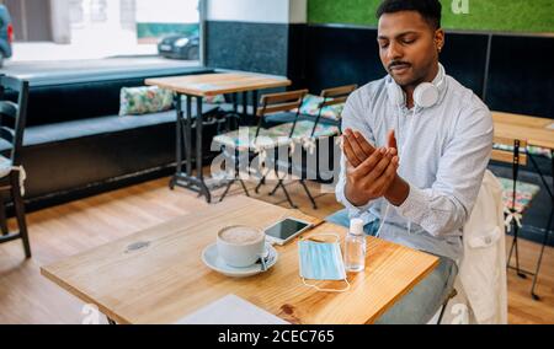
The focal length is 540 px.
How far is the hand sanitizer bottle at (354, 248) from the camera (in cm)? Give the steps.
Edge pixels: (357, 217), (353, 272)
Physical size across the view ~ 12.9 cm
Size in pixels = sqrt((357 - 353)**2 + (272 - 217)**2) = 55 px
Depth = focal length * physical size / size in pixels = 540 * 12.9 / 55 = 126.7 cm
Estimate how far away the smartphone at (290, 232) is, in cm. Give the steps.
Edge pixels: (268, 240), (303, 220)
Physical size across the view ~ 10.8 cm
Size in pixels = sqrt((303 - 268)**2 + (240 - 220)**2) = 40 px
Depth = focal length * physical size / size in pixels = 540 * 10.8 / 40 = 145.8 cm
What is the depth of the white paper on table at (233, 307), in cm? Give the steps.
Edge pixels: (176, 323), (289, 323)
Physical size across the view ~ 21.7 cm
Size in pixels = 289 - 176 = 113 px
Depth = focal length * physical size / size in pixels = 540 * 21.7 / 113 = 103.7 cm
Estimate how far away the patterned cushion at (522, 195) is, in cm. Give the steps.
Edge pixels: (501, 187), (540, 187)
Physical size across the view ~ 20.8 cm
Size in pixels = 540 - 501 = 39 px
Depth = focal length * physical size / size in pixels = 540 * 20.8 / 39 = 288.0 cm
